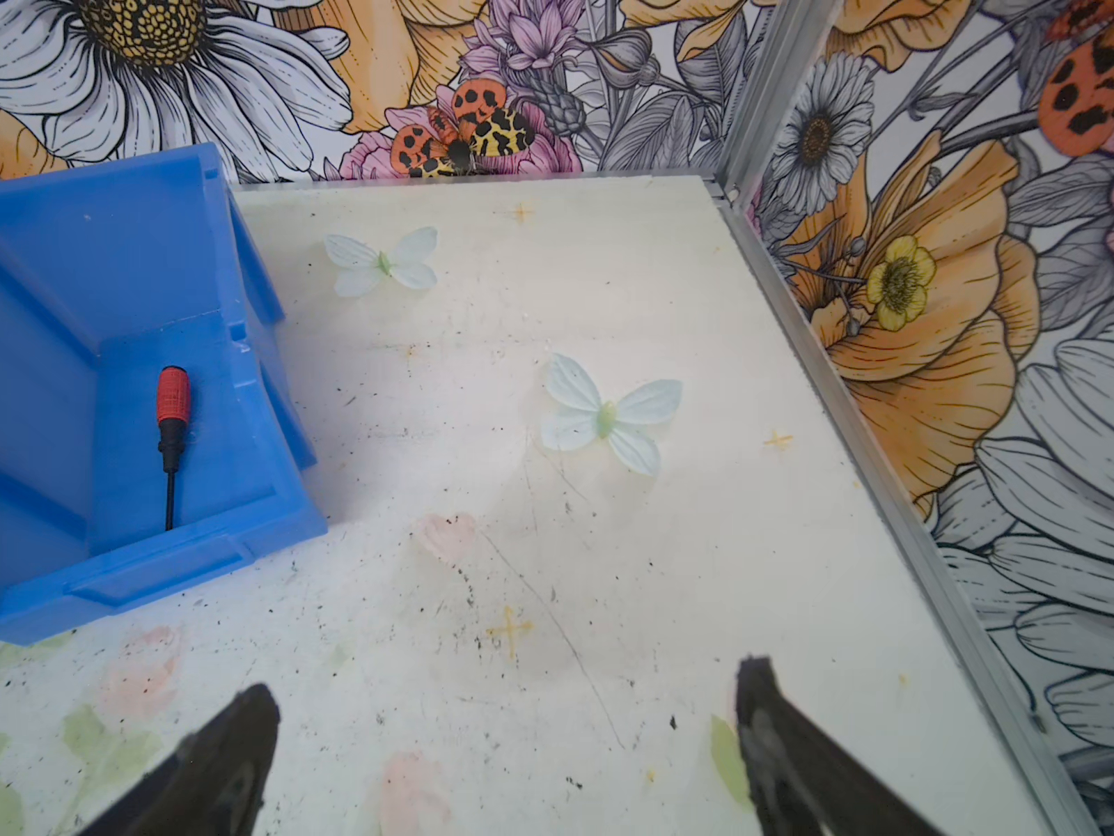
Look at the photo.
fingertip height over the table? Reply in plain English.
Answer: I'd estimate 18 centimeters.
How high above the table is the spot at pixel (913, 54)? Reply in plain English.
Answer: It's 14 centimeters up.
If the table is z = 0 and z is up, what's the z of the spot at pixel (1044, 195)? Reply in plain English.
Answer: Its height is 13 centimeters.
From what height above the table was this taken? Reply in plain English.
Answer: It's 28 centimeters up.
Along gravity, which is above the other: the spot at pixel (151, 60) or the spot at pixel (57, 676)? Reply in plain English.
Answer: It's the spot at pixel (151, 60).
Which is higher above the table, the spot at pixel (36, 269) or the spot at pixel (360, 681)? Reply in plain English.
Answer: The spot at pixel (36, 269) is higher.
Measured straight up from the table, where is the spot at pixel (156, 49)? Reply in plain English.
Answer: Its height is 10 centimeters.
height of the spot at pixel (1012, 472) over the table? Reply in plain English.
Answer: Its height is 3 centimeters.
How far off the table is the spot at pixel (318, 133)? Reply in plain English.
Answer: It's 3 centimeters up.
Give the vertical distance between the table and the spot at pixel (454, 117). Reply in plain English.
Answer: It's 4 centimeters up.
